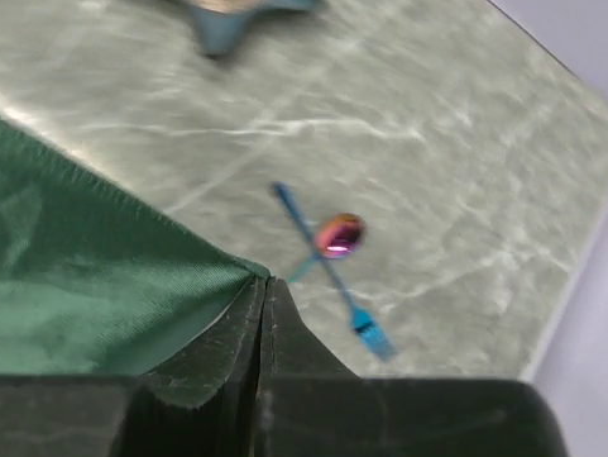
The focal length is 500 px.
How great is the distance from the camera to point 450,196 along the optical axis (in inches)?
22.37

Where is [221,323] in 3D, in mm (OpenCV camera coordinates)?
(-17, 20, 105)

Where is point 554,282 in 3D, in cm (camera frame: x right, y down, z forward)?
(29.4, 6.4, 59.4)

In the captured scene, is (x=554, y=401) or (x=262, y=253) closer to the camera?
(x=262, y=253)

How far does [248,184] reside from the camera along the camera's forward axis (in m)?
0.507

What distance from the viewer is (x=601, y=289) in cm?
60.4

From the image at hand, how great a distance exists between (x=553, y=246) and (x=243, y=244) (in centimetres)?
37.0

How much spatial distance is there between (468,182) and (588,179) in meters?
0.169

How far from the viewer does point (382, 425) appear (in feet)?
0.105

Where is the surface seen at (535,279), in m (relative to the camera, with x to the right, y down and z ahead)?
(0.269, 0.059, 0.588)

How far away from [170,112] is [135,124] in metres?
0.036

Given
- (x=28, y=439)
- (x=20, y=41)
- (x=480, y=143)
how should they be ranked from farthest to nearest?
(x=480, y=143) → (x=20, y=41) → (x=28, y=439)

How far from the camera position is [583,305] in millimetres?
603

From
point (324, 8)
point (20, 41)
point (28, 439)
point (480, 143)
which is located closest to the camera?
point (28, 439)

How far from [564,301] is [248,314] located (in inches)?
23.04

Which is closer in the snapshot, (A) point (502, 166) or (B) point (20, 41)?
(B) point (20, 41)

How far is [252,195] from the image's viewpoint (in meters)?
0.507

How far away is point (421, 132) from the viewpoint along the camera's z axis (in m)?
0.566

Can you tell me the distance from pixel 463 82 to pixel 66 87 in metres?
0.433

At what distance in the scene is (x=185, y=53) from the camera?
1.650ft

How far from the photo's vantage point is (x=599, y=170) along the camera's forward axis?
628mm

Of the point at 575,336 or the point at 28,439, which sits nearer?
the point at 28,439

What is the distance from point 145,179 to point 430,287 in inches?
12.66
